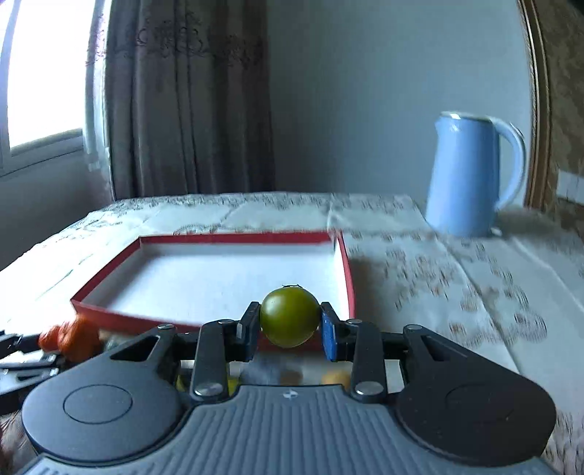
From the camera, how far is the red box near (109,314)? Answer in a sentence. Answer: I'd say 228 millimetres.
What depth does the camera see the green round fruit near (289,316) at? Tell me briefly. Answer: Depth: 122 millimetres.
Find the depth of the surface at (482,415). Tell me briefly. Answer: Close to 39 millimetres.
